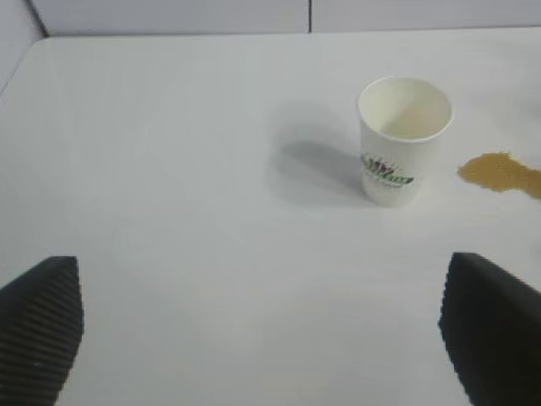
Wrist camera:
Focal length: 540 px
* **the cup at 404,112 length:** 126 mm.
